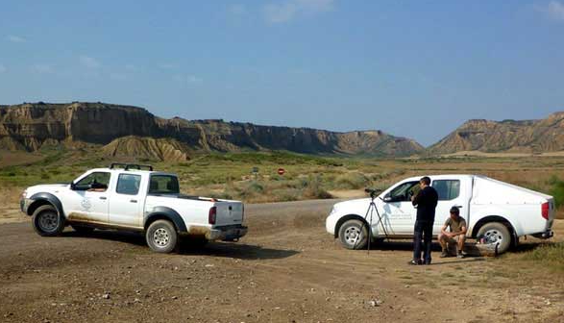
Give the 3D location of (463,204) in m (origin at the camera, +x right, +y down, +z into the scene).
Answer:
(3.74, 0.88, 13.61)

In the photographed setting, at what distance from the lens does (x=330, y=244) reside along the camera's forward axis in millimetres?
15640

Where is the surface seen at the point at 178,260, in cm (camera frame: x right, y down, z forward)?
(-191, 181, 1216)

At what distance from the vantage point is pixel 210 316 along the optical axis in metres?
7.90

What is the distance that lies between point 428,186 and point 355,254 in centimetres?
244

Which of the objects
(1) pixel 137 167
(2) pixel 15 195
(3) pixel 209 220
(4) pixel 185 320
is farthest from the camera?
(2) pixel 15 195

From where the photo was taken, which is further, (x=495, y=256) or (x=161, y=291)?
(x=495, y=256)

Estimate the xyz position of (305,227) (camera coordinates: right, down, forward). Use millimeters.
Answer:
(693, 1979, 19859)

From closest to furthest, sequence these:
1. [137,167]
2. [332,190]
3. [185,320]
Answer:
[185,320] < [137,167] < [332,190]

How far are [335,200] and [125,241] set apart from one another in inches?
727

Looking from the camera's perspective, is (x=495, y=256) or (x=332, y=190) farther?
(x=332, y=190)

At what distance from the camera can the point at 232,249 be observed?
14699 millimetres

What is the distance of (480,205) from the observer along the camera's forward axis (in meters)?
13.4

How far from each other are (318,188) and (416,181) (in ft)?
70.7

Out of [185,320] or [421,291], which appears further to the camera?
[421,291]

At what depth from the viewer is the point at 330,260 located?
13031mm

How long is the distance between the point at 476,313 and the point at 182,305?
3732 millimetres

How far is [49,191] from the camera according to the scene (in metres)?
14.5

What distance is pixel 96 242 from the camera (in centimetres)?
1391

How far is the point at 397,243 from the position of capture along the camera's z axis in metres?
15.9

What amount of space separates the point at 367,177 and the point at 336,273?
43846 mm

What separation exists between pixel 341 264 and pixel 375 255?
167 cm

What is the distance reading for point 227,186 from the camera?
4095 centimetres
